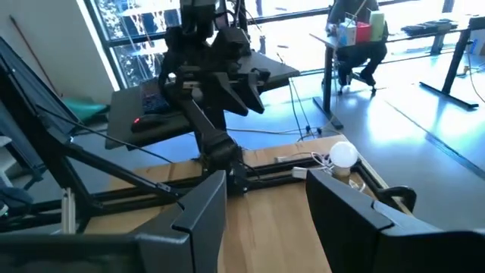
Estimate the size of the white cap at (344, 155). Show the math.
Real size ≈ 5.8 cm
Endpoints: (330, 155), (358, 155)
Size in pixels = 358 - 330 = 28 px
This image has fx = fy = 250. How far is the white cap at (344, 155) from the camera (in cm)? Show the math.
Distance from the camera = focal length × real size / size in pixels = 250 × 5.8 / 28 = 51.8 cm
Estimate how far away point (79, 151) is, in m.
0.545
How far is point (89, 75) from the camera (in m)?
3.114
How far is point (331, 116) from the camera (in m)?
2.612
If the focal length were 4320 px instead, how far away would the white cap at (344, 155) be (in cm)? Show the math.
Distance from the camera = focal length × real size / size in pixels = 4320 × 5.8 / 28 = 894.9 cm
